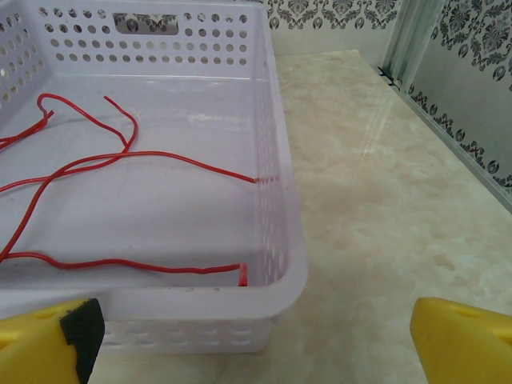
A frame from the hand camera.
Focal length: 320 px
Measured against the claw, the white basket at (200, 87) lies left.
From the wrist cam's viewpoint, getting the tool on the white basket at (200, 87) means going up.
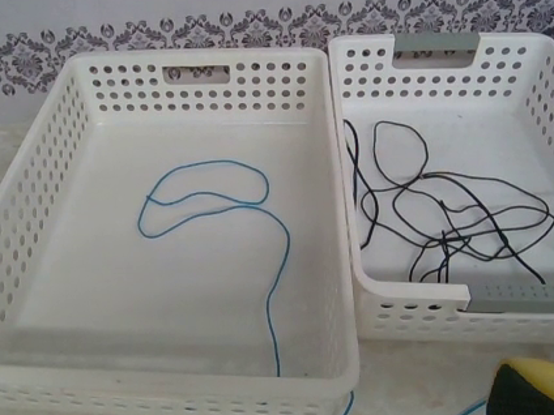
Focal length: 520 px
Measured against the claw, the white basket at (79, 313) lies left.
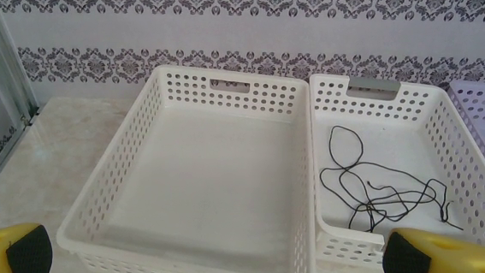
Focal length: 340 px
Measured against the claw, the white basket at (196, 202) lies left.
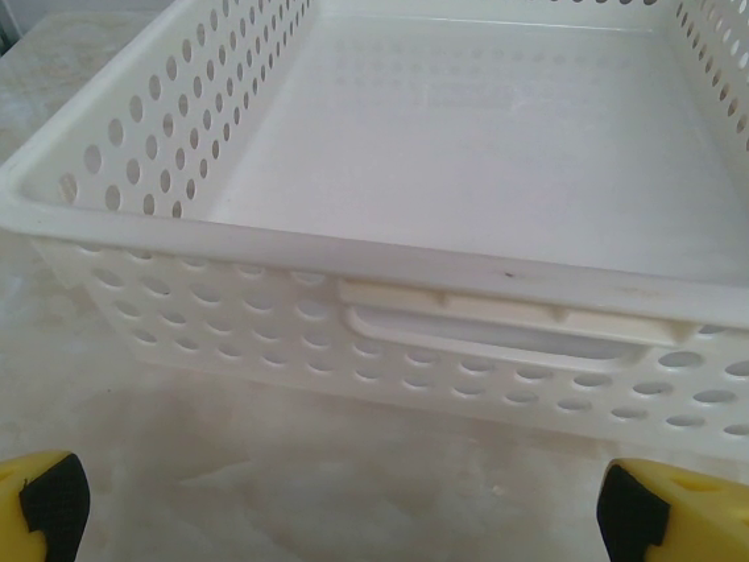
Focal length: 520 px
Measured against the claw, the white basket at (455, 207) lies right.
